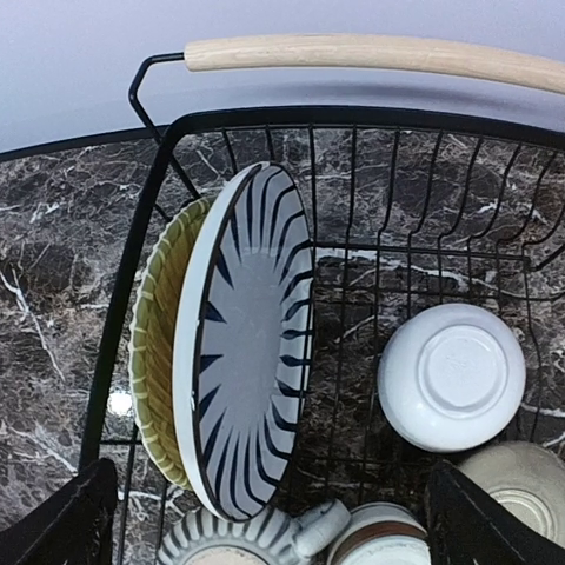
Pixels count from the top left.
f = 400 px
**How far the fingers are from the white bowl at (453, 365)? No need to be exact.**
About 0.18 m.

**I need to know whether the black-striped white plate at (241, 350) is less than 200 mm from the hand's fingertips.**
Yes.

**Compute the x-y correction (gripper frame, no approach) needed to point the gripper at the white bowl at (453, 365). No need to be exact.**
Right: 0.11 m and down: 0.06 m.

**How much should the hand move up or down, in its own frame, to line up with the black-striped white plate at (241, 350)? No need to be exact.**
Down: 0.04 m.

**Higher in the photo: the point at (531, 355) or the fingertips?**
The point at (531, 355).

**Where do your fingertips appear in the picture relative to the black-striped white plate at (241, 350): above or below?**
Below.

